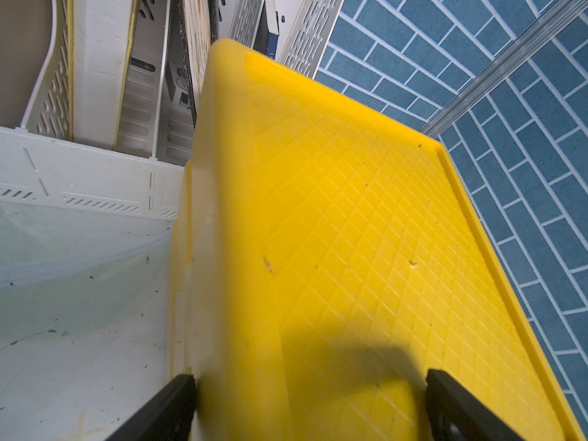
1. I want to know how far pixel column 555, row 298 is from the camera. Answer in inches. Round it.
~17 inches
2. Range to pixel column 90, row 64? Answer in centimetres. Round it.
~22 centimetres
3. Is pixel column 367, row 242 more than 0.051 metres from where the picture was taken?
Yes
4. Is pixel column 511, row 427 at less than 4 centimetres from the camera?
No
